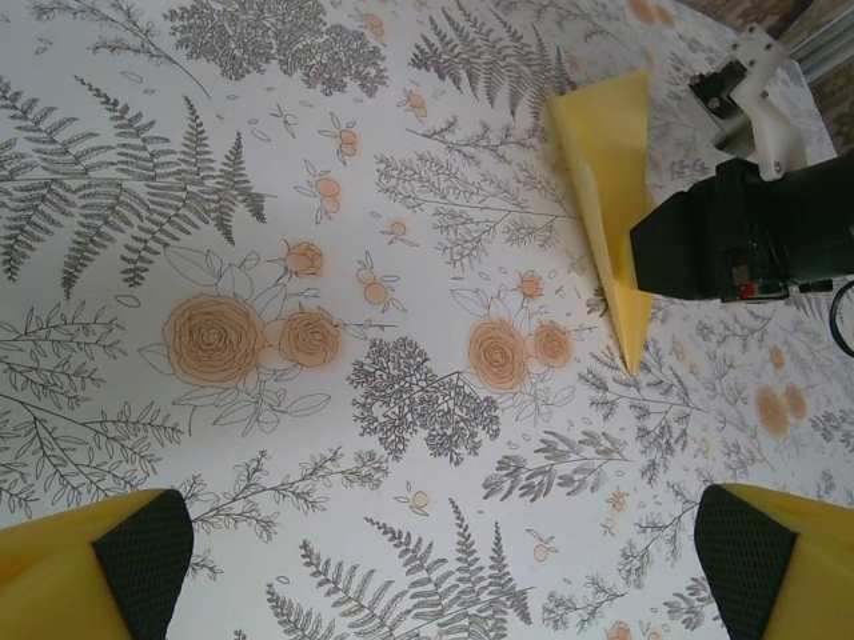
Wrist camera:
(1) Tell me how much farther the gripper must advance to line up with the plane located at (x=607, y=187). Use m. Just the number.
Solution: 0.286
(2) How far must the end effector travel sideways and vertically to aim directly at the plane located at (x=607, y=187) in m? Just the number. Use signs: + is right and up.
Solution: +0.116, +0.000
